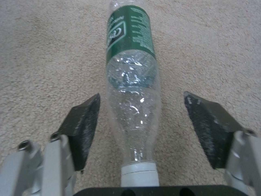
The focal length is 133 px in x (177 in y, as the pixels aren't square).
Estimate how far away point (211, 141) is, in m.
0.09
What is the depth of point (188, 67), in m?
0.20
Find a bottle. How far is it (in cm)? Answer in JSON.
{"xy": [132, 89], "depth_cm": 11.8}
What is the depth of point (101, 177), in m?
0.14
